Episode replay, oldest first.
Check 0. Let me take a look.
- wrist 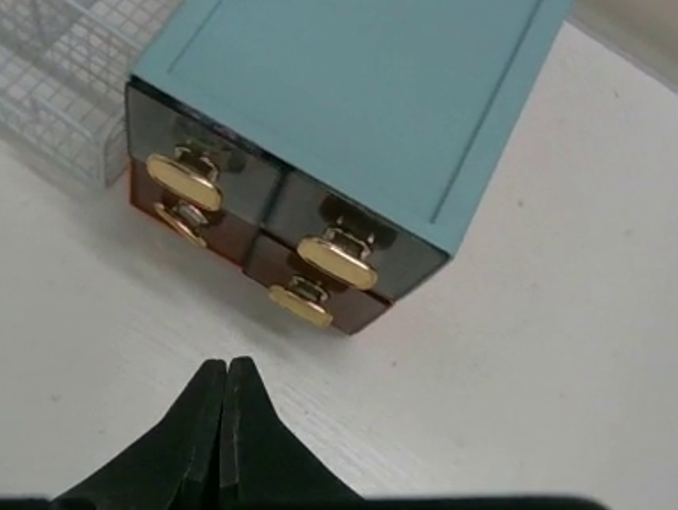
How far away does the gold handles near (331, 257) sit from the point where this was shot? Approximately 32.7 cm.
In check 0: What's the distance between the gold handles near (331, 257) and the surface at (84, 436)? Approximately 17.7 cm.
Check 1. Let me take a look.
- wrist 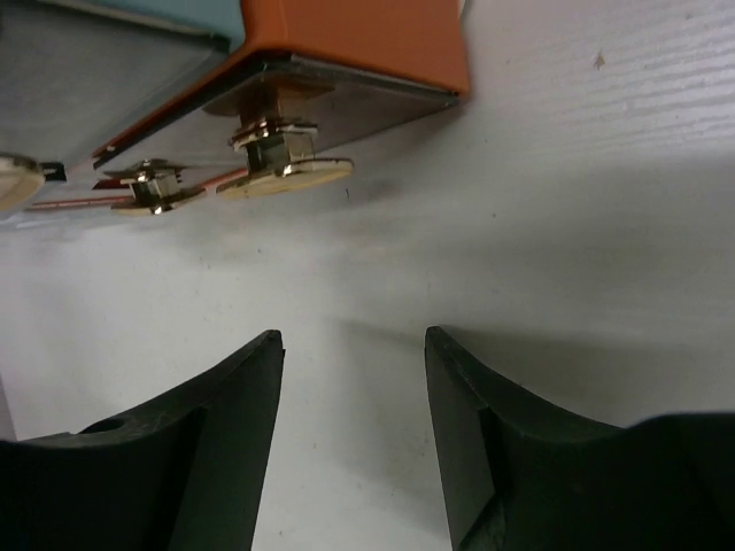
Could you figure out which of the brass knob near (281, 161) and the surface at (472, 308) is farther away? The surface at (472, 308).
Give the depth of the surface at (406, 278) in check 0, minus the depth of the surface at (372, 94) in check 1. 23.8 cm.
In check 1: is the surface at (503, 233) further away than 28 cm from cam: No.
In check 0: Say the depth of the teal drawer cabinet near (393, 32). Approximately 34.3 cm.
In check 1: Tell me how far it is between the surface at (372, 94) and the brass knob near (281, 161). Approximately 2.7 cm.
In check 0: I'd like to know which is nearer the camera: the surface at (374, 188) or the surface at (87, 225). The surface at (374, 188).
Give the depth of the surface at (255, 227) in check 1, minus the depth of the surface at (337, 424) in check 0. -21.5 cm.
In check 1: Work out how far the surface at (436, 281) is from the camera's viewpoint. Approximately 14.8 cm.
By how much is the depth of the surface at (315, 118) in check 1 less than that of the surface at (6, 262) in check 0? 28.0 cm.
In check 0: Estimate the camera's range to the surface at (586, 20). Approximately 59.3 cm.
